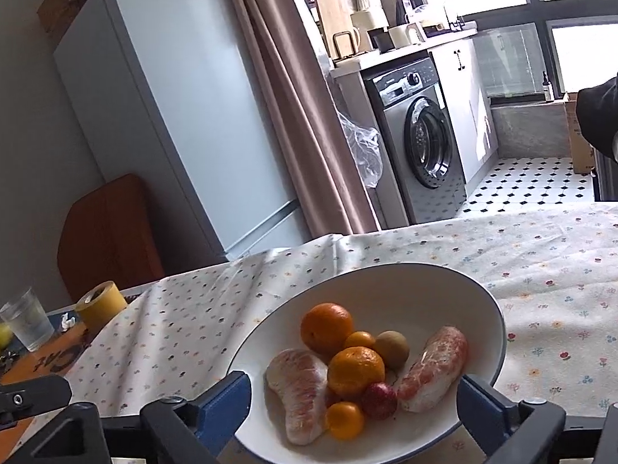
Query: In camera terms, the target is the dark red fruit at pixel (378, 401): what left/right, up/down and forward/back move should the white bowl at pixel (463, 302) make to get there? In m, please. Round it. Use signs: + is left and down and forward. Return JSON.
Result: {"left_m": 0.07, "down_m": 0.06, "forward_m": -0.05}
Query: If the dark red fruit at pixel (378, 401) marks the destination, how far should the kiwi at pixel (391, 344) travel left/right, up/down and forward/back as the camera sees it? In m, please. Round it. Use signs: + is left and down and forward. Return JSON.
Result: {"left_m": 0.01, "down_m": 0.03, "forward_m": -0.04}
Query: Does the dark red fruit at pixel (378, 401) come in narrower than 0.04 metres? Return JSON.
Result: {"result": true}
